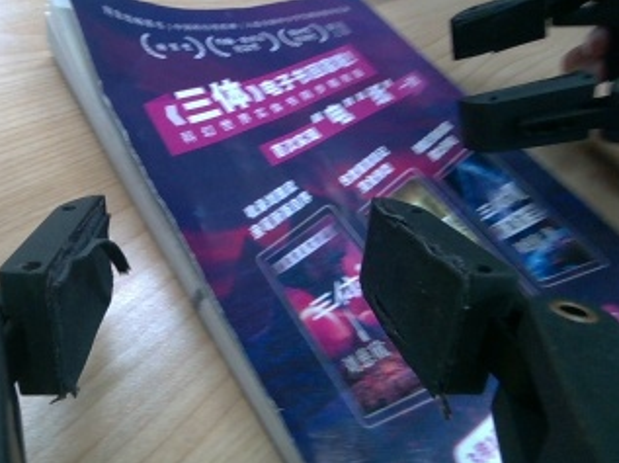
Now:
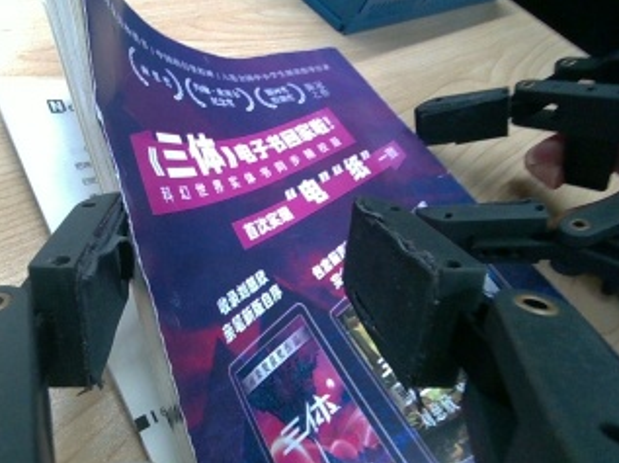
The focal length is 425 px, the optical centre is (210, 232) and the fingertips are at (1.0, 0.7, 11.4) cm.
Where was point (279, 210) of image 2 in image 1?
[306, 132]
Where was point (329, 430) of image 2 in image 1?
[358, 303]
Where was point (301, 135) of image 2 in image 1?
[325, 68]
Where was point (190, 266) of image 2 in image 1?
[215, 185]
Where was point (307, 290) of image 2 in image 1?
[336, 194]
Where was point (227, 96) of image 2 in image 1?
[251, 42]
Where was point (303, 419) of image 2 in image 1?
[332, 294]
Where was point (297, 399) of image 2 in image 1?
[327, 279]
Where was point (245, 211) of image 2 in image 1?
[272, 135]
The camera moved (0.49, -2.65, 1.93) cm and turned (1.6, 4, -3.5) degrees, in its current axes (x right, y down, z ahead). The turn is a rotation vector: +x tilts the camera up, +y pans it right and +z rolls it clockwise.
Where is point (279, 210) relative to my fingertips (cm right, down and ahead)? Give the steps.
In image 1: (306, 132)
Lens distortion: small
With the camera's turn undone = (306, 132) rotated by (-1.6, -4, 3.5) degrees = (280, 151)
Shift in y = 151 - 210 = -59 px
Pixels from centre = 151 - 232 = -81 px
Depth = (focal length * move down - pixels from centre * move ahead) / shift = (425 * (-2.65) - (-81) * 1.93) / (-59) = (-1126.25 - (-156.33)) / (-59) = -969.92 / (-59) = 16.4 cm
Right of the camera = (x - centre x) * depth / focal length = (279 - 210) * 16.4 / 425 = 2.7 cm
Down from the camera = (y - centre y) * depth / focal length = (210 - 232) * 16.4 / 425 = -0.8 cm
Offset = (right, down, depth) - fingertips = (2.7, -0.8, 16.4) - (1.0, 0.7, 11.4) = (1.7, -1.5, 5.0) cm
Between the fingers? no
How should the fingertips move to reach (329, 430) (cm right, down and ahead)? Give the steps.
In image 1: (358, 303)
Lens distortion: small
With the camera's turn undone = (358, 303) rotated by (-1.6, -4, 3.5) degrees = (321, 322)
Shift in y = 322 - 430 = -108 px
Pixels from centre = 322 - 232 = 90 px
Depth = (focal length * move down - pixels from centre * move ahead) / shift = (425 * (-2.65) - 90 * 1.93) / (-108) = (-1126.25 - 173.7) / (-108) = -1299.95 / (-108) = 12.0 cm
Right of the camera = (x - centre x) * depth / focal length = (329 - 210) * 12.0 / 425 = 3.4 cm
Down from the camera = (y - centre y) * depth / focal length = (430 - 232) * 12.0 / 425 = 5.6 cm
Offset = (right, down, depth) - fingertips = (3.4, 5.6, 12.0) - (1.0, 0.7, 11.4) = (2.4, 4.9, 0.6) cm
Between the fingers? no
